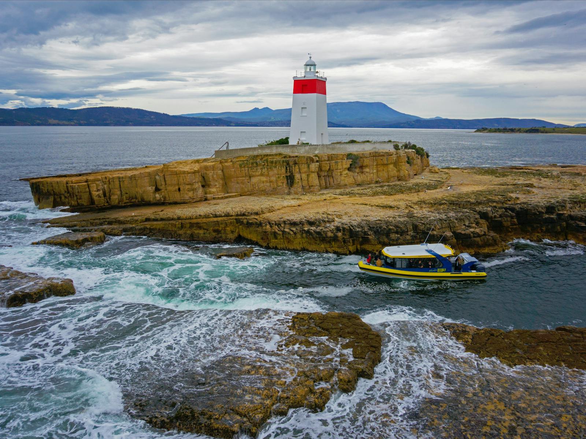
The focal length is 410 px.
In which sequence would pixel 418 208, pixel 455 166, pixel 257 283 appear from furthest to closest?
pixel 455 166 → pixel 418 208 → pixel 257 283

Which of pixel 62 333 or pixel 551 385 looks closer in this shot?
pixel 551 385

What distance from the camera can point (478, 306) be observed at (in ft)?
61.4

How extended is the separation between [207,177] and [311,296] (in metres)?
16.3

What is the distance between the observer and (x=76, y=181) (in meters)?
31.6

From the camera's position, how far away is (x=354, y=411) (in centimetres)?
1160

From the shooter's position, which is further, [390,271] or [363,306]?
[390,271]

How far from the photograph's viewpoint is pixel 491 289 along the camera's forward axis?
20406 millimetres

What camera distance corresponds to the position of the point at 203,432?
1076 cm

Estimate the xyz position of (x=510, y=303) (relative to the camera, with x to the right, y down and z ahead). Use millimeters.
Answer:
(10013, 3872, 18844)

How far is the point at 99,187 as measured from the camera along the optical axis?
31188 mm

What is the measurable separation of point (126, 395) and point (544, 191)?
32.6m

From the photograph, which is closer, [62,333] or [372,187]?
[62,333]

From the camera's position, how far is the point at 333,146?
3466 centimetres

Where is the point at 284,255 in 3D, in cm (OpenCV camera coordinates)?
(-53, 218, 2497)

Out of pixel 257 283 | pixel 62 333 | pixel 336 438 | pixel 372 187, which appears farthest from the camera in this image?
pixel 372 187

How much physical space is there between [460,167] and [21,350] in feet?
170

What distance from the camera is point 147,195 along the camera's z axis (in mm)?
31703

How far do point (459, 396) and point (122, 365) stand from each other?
1074cm

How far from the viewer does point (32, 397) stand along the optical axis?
12.2 metres

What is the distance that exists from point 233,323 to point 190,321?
1.82 metres

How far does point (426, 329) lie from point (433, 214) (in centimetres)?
1221

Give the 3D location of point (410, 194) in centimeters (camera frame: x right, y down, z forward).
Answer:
(921, -199, 3200)
